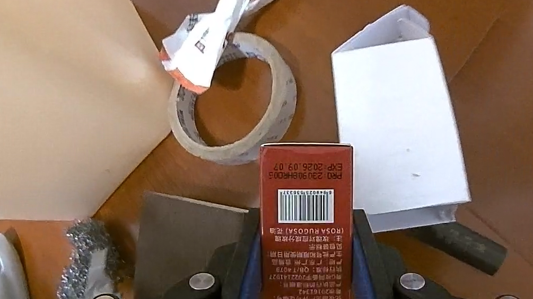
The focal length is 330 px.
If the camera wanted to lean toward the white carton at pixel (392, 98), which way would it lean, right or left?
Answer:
right
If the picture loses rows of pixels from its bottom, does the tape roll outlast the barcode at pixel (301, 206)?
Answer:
yes
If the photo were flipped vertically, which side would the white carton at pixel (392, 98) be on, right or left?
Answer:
right
